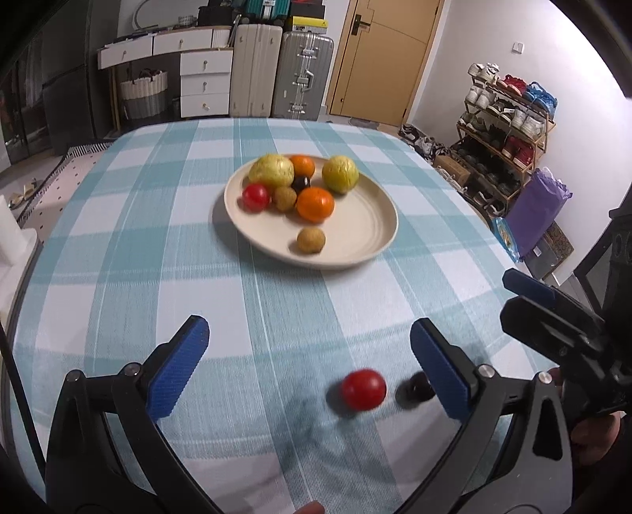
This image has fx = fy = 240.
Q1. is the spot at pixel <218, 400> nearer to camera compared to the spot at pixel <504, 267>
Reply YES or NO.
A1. YES.

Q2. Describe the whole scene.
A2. A gripper with blue pads reaches over a table covered by a checked cloth, where a plate of assorted round fruit sits with a couple more pieces lying loose nearby. Behind the table are suitcases, a white-drawered desk, a wooden door and a rack of shoes.

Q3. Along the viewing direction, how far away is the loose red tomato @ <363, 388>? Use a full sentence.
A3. The loose red tomato @ <363, 388> has a depth from the camera of 15.7 centimeters.

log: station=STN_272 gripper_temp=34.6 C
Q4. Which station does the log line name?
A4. The log line names station STN_272.

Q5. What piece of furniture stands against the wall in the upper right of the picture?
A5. A shoe rack

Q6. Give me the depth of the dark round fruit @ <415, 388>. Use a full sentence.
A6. From where the picture was taken, the dark round fruit @ <415, 388> is about 17.2 centimeters away.

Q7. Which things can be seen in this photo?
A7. There is a plate of fruit, loose round fruit, a checked tablecloth, a gripper, suitcases, a desk with drawers, a door, a shoe rack and a purple bag.

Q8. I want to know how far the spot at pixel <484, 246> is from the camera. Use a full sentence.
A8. In camera coordinates, the spot at pixel <484, 246> has a depth of 37.0 centimeters.

